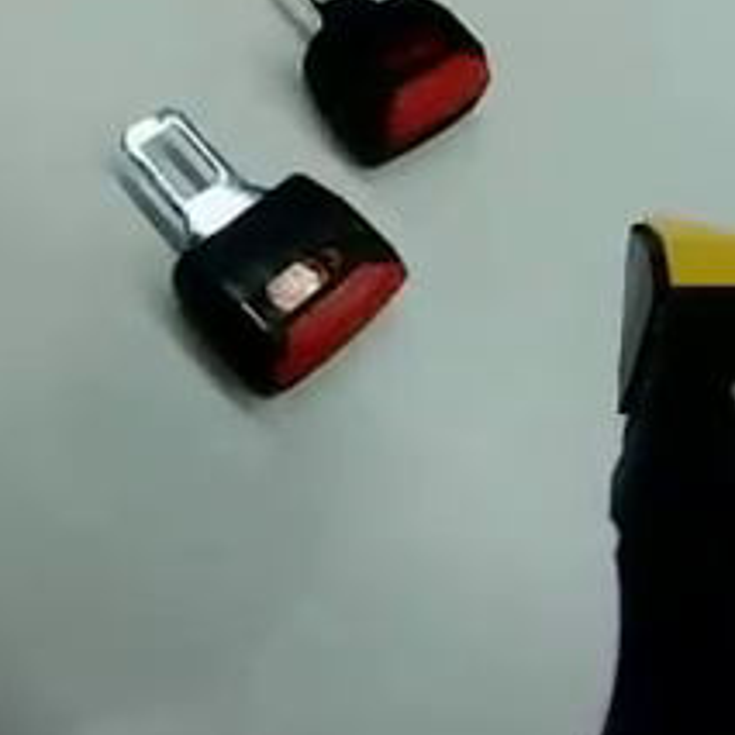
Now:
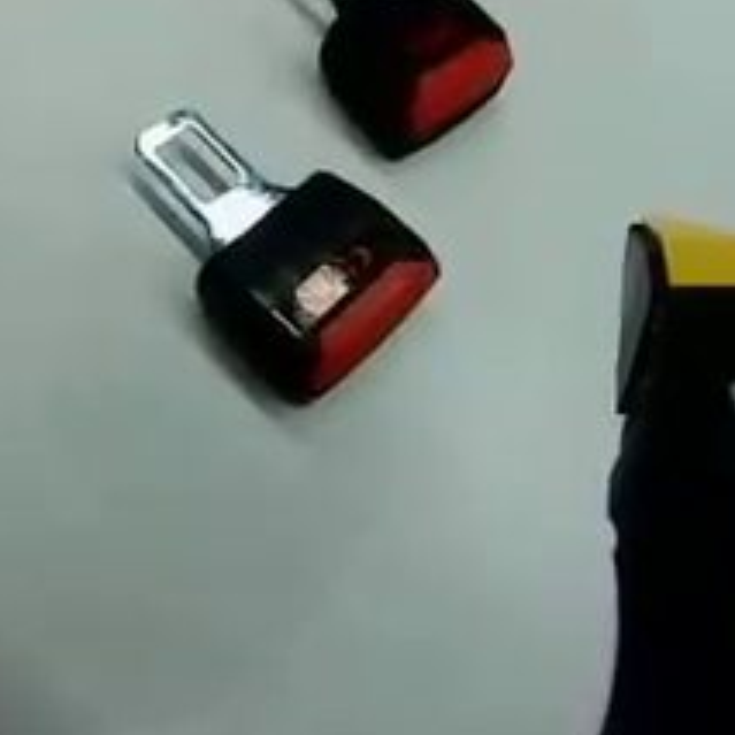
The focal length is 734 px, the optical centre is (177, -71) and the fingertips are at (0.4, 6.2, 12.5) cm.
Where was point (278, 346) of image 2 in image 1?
[248, 340]
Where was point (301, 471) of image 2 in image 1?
[270, 465]
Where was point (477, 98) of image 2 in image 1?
[453, 112]
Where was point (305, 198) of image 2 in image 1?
[281, 199]
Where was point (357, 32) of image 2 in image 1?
[339, 43]
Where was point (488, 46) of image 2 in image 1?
[466, 61]
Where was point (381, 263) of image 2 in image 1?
[350, 265]
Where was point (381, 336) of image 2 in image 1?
[348, 334]
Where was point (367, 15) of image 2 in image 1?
[350, 26]
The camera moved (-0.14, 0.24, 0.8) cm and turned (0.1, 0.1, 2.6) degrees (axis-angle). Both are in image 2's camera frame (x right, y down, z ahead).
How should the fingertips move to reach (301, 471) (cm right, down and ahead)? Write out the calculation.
In image 1: (270, 465)
Lens distortion: too large to triangulate
Depth ≈ 14.6 cm
Right of the camera ≈ 3.1 cm
Down from the camera ≈ 13.6 cm
From the fingertips = (right, down, depth) − fingertips = (3.1, 13.6, 14.6) − (0.4, 6.2, 12.5) = (2.7, 7.4, 2.1) cm
Is that point where the fingertips would close? no
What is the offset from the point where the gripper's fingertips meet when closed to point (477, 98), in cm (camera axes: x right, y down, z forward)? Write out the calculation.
In image 1: (453, 112)
Lens distortion: too large to triangulate
Depth ≈ 22.1 cm
Right of the camera ≈ 9.8 cm
Down from the camera ≈ 5.5 cm
From the fingertips = (right, down, depth) − fingertips = (9.8, 5.5, 22.1) − (0.4, 6.2, 12.5) = (9.4, -0.7, 9.6) cm
Is that point where the fingertips would close? no
